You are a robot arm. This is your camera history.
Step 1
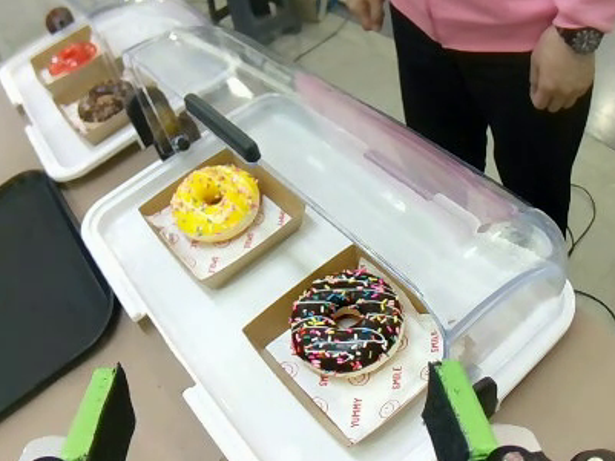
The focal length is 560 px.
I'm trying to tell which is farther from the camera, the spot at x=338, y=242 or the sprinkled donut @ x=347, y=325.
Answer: spot at x=338, y=242
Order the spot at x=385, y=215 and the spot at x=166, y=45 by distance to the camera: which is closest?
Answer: spot at x=385, y=215
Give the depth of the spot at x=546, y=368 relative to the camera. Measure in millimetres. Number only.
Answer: 423
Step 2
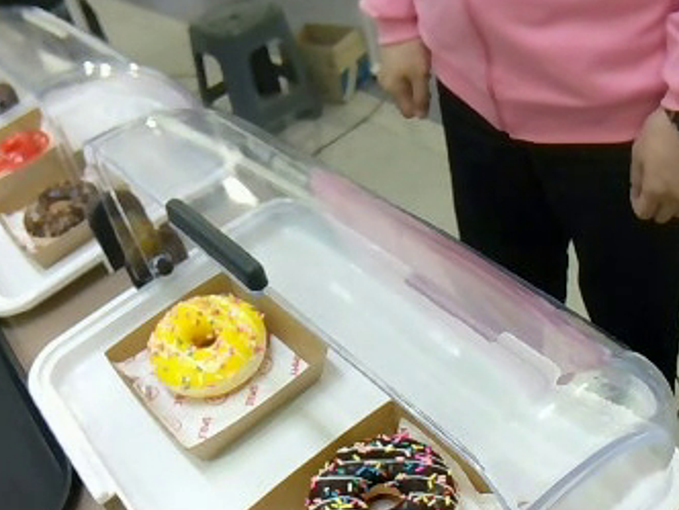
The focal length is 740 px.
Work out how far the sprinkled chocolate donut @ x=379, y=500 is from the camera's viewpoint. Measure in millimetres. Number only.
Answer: 427
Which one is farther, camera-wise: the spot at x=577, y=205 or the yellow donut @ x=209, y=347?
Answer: spot at x=577, y=205
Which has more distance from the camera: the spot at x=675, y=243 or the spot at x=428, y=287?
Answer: spot at x=675, y=243
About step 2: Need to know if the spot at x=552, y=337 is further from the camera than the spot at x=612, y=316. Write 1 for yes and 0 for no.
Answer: 0
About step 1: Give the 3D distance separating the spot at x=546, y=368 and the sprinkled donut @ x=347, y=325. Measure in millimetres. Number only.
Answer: 171
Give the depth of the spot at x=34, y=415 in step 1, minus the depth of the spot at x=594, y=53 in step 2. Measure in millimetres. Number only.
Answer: -215
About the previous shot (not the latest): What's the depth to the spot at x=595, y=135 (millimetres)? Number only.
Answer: 1735
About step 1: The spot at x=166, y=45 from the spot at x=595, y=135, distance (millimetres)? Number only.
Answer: 1661
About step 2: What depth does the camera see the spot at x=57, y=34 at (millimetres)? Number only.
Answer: 779
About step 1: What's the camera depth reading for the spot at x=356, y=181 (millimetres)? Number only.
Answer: 426
